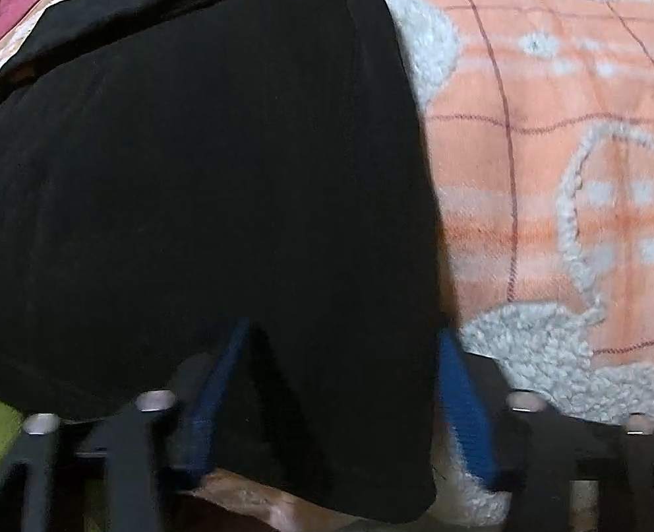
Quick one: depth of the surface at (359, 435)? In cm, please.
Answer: approx. 10.7 centimetres
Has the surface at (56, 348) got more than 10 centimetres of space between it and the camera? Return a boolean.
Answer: true
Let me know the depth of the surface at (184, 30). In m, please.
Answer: approx. 0.203 metres
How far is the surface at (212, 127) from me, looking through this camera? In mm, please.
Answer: approx. 151 millimetres
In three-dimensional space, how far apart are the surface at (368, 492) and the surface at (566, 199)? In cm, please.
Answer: approx. 10.4 centimetres
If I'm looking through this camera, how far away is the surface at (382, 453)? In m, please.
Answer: approx. 0.105 metres
